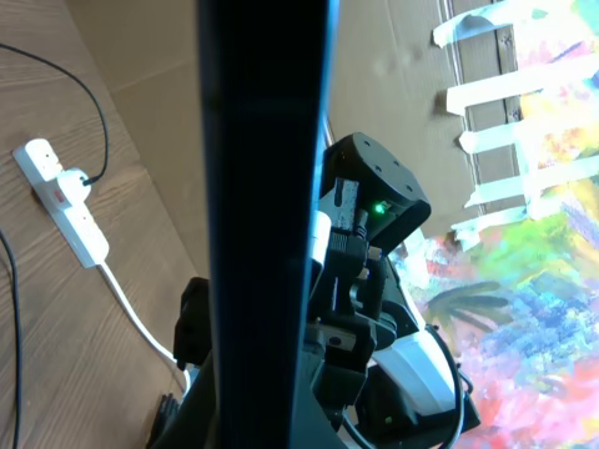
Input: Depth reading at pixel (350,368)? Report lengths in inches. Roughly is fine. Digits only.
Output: 8
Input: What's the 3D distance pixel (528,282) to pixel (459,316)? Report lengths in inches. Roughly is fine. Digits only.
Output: 8
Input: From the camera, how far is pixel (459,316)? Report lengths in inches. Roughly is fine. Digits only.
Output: 47
